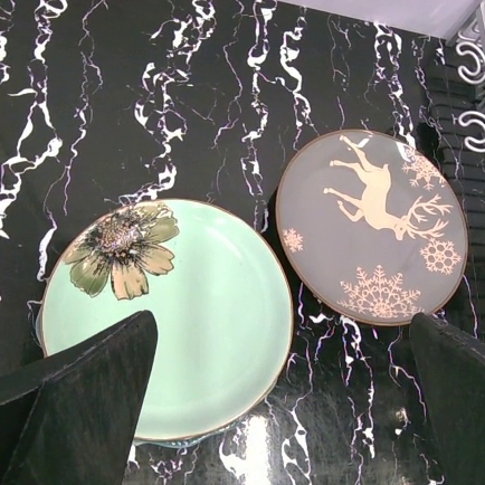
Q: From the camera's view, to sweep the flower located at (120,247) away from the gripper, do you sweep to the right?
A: no
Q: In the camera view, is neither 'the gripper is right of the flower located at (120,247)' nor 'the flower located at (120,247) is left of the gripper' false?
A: yes
